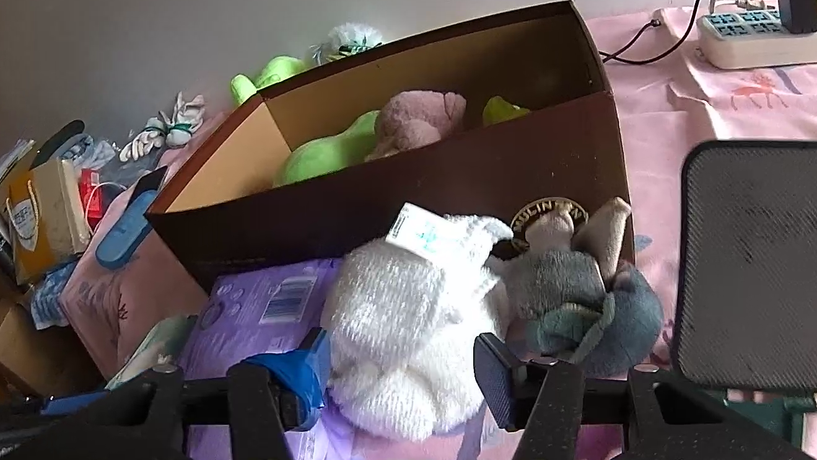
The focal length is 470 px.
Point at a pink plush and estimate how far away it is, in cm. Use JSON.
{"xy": [419, 120], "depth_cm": 29.3}
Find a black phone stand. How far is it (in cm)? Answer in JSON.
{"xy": [765, 263], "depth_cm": 11.3}
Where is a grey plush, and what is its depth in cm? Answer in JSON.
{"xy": [580, 307], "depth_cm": 19.5}
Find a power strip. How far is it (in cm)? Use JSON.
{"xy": [768, 36], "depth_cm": 31.8}
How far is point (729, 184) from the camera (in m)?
0.118
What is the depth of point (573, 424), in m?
0.068
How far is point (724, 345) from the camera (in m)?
0.123
